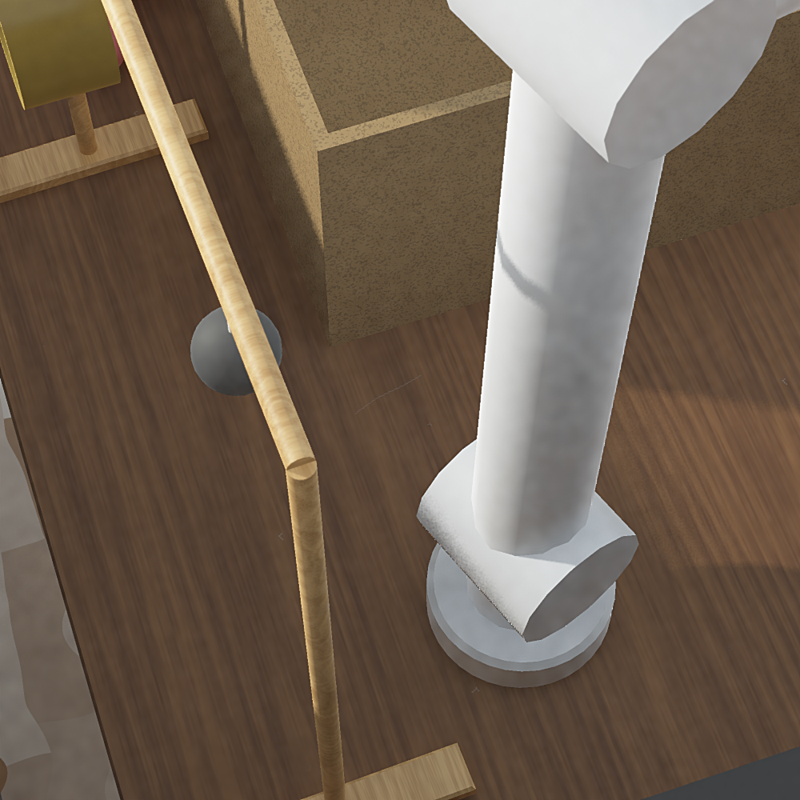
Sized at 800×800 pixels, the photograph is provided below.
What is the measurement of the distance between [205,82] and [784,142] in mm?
404

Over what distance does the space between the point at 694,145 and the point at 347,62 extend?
0.935 feet

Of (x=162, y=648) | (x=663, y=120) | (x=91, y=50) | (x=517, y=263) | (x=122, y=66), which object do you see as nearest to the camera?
(x=663, y=120)

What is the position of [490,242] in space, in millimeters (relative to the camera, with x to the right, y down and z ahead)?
(57, -99, 1333)

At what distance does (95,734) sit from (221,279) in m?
1.245

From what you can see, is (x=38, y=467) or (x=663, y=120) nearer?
(x=663, y=120)

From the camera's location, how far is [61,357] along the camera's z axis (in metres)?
1.374

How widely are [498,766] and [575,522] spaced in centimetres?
18.8

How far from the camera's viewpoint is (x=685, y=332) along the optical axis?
138.0 centimetres

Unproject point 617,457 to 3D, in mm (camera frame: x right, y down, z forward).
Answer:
(137, 36, 1338)

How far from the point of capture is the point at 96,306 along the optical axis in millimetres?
1392

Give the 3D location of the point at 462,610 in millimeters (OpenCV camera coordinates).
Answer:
(37, 124, 1252)

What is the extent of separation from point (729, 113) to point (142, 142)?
0.401 metres

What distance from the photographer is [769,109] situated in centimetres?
131.0

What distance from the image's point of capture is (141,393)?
4.466 feet

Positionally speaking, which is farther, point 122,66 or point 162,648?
point 122,66

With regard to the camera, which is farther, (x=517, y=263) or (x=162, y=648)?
(x=162, y=648)

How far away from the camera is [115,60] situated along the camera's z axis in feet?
3.312

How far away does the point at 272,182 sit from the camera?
140.7cm

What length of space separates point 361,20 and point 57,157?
0.780 feet

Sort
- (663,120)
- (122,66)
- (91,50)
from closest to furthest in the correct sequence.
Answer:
(663,120), (91,50), (122,66)

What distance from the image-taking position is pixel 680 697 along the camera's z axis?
4.141 ft

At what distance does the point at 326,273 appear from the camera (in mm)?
1296
